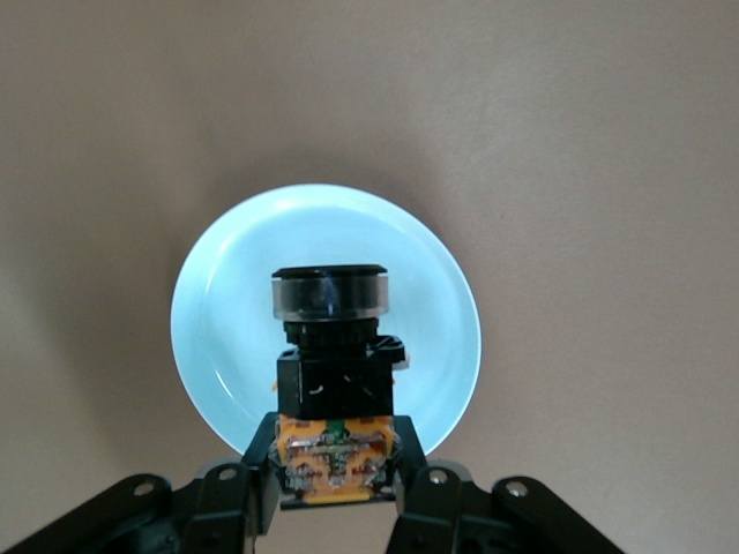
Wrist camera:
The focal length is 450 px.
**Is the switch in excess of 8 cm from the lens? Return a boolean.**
true

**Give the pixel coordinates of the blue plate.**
219,307

